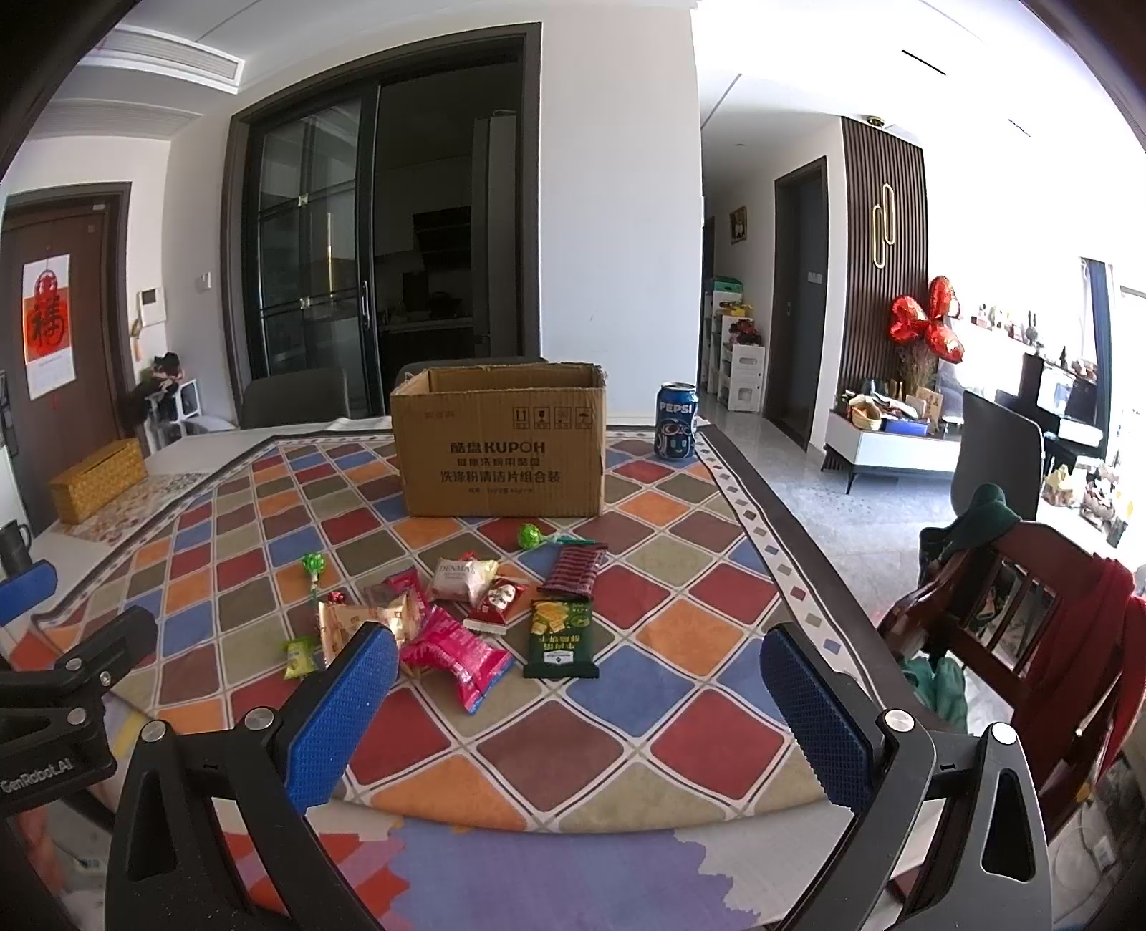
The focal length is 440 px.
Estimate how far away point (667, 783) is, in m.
0.208
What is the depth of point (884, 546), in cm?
169.6
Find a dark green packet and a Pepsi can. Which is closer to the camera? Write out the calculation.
Dark green packet: at (559, 625), depth: about 32.8 cm
Pepsi can: at (678, 399), depth: about 61.8 cm
Comparison: 32.8 < 61.8
Closer to the camera: dark green packet
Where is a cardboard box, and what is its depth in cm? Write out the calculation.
Pixel: (491, 441)
Opposite edges: (395, 440), (604, 440)
Size in pixels = 604 - 395 = 209 px
Physical size: about 22.7 cm
Distance from the camera = focal length * physical size / size in pixels = 440 * 22.7 / 209 = 47.8 cm
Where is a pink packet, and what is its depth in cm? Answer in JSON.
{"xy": [443, 644], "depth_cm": 27.2}
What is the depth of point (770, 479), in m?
2.372
